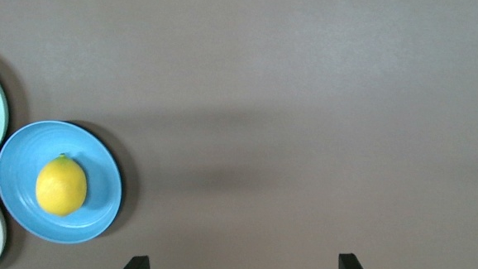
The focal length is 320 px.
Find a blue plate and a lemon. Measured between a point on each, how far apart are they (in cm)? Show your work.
Blue plate: at (102, 182), depth ≈ 50.8 cm
Lemon: at (60, 185), depth ≈ 45.6 cm
Difference across the image ≈ 3.3 cm
Depth difference = 50.8 − 45.6 = 5.2 cm
Distance = √(difference across the image² + depth difference²) = √(3.3² + 5.2²) = 6.2 cm
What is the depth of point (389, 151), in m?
0.471
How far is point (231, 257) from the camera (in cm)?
52.6
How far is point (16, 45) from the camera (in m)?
0.481
